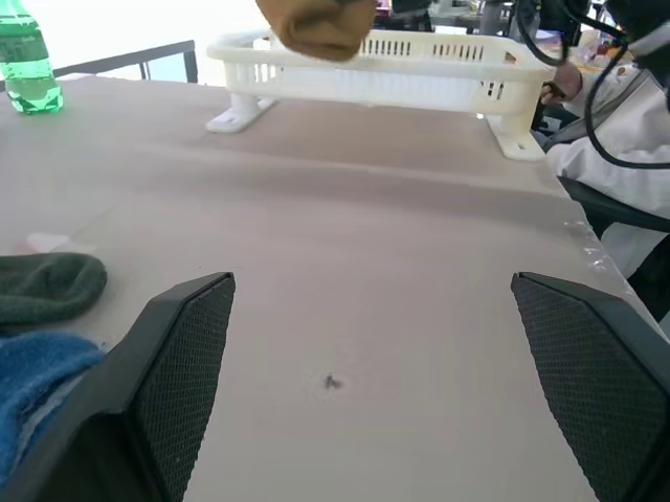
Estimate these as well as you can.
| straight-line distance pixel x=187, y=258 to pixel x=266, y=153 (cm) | 20.5 |
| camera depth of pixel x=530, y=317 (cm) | 9.6 |
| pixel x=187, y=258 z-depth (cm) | 28.2 |
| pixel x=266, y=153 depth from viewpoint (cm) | 45.1 |
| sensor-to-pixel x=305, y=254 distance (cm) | 28.7 |
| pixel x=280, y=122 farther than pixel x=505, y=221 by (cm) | 20.0 |
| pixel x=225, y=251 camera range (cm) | 28.9 |
